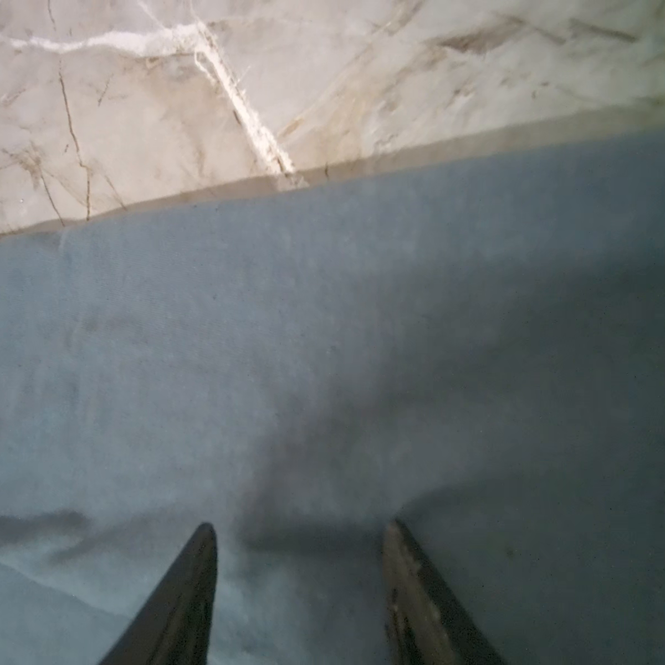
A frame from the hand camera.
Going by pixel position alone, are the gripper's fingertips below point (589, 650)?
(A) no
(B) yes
A
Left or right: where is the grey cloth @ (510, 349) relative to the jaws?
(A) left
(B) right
B
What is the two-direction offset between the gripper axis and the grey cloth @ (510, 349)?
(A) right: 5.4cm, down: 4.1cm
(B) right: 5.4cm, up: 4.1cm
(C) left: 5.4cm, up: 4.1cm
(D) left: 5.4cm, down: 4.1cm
B
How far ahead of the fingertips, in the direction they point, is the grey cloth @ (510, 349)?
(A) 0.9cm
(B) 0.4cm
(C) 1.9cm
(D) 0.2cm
C
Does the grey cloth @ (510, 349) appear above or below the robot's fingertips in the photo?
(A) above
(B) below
A
